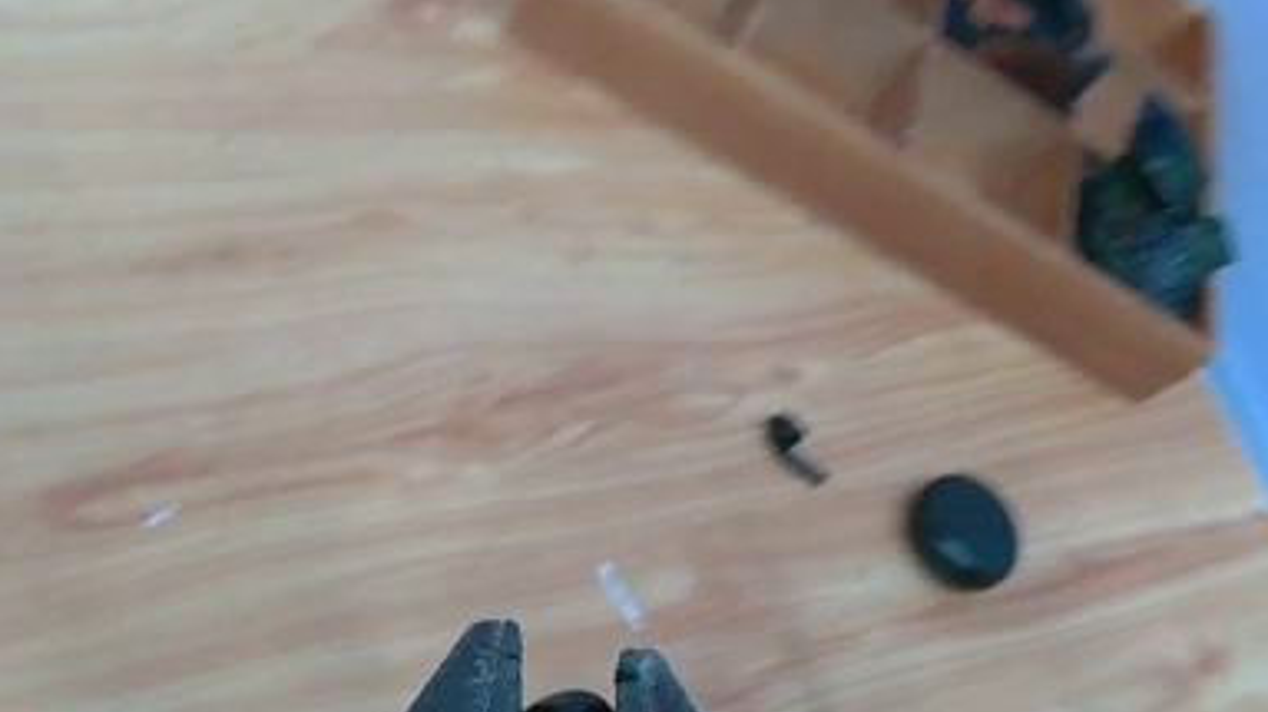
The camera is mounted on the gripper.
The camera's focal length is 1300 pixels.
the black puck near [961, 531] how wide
About 1.9 inches.
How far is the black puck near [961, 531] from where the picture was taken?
About 20.1 inches.
